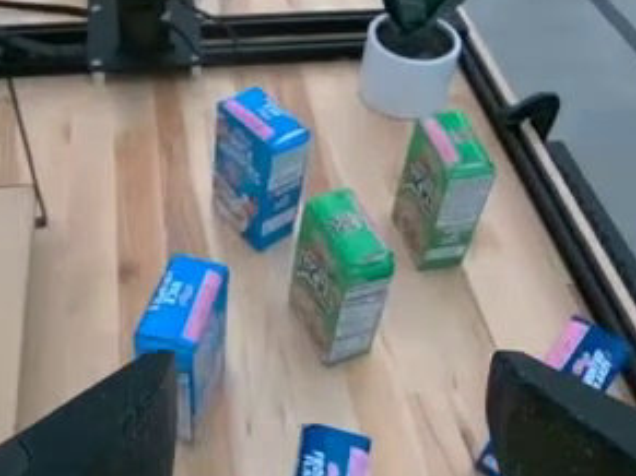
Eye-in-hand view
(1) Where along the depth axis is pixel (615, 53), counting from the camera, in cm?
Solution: Estimated at 268.0cm.
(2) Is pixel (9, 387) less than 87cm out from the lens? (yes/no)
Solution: Yes
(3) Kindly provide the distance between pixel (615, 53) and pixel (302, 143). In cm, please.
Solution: Looks like 244.5cm.
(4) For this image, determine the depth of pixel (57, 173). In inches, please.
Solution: Looks like 27.1in.
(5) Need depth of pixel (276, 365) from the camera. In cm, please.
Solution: Pixel (276, 365) sits about 56.8cm away.
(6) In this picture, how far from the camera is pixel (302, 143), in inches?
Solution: 22.7in.
